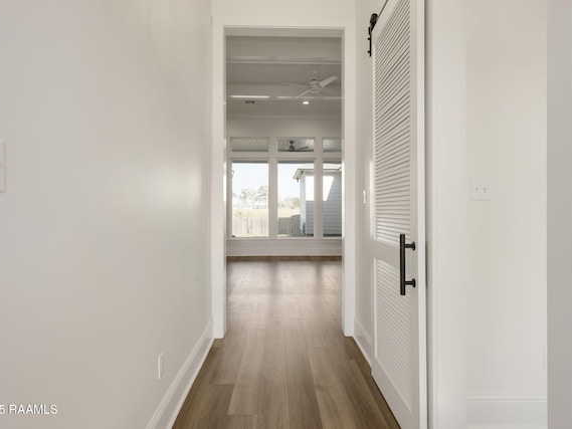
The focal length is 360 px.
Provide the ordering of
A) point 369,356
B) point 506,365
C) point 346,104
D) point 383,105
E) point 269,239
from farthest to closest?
point 269,239, point 346,104, point 369,356, point 383,105, point 506,365

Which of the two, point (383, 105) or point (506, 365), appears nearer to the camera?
point (506, 365)

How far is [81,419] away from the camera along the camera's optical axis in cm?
109

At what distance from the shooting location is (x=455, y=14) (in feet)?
5.21

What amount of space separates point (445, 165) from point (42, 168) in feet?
4.89

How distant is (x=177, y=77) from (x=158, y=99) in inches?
17.3

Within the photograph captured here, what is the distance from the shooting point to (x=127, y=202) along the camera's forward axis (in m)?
1.42

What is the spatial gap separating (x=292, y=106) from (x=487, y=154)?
22.6 ft

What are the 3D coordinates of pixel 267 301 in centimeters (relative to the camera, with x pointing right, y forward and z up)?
(-23, 463, -112)

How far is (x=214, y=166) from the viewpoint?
130 inches

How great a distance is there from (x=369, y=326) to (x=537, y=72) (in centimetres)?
196

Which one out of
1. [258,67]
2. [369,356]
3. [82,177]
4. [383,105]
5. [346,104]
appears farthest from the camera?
[258,67]

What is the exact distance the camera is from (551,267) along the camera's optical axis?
88cm

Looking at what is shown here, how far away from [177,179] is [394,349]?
163 cm

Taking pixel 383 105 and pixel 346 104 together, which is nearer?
pixel 383 105

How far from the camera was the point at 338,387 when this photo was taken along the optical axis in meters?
2.38

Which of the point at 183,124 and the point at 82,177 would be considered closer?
the point at 82,177

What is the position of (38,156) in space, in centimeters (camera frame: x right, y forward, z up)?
(-61, 89, 14)

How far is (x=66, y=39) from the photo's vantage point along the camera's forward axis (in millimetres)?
1006

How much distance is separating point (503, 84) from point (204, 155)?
2.15 meters

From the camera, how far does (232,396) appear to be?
2267 mm

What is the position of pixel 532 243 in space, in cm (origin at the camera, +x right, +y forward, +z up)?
(133, 194, -16)

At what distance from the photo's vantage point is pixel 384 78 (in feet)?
7.49
